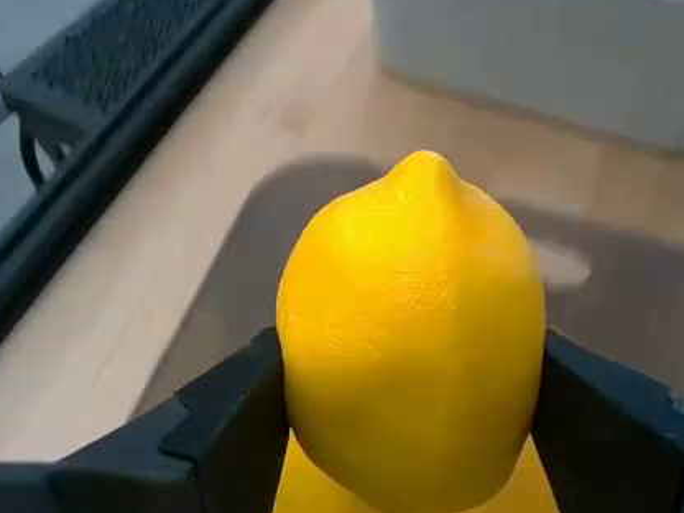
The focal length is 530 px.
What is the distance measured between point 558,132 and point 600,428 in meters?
0.221

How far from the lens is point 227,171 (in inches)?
10.16

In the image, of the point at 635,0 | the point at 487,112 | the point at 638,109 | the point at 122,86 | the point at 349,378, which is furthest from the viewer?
the point at 122,86

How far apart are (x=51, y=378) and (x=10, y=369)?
18 mm

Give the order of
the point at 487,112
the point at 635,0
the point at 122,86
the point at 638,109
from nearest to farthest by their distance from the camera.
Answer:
1. the point at 635,0
2. the point at 638,109
3. the point at 487,112
4. the point at 122,86

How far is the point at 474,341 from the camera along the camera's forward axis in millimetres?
80

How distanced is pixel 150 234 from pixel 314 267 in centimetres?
17.4

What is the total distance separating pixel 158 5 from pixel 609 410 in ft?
2.564

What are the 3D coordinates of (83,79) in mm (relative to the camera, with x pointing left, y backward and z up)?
(312, -655, 213)

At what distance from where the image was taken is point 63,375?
20.8 centimetres

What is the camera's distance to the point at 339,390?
8.3 cm

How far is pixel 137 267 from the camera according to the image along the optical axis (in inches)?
9.13

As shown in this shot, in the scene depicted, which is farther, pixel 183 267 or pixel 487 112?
pixel 487 112

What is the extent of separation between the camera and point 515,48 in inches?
9.69

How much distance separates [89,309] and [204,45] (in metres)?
0.148

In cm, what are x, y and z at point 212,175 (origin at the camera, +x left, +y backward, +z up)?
(6.1, -25.8, 3.9)

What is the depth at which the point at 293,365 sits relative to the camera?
0.088m

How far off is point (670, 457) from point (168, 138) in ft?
0.845

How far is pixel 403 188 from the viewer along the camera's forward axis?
88mm

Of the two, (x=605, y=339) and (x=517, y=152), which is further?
(x=517, y=152)

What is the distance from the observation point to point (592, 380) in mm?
78

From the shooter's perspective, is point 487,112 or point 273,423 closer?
point 273,423

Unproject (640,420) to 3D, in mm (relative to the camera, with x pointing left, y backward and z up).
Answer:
(-38, -65, -21)
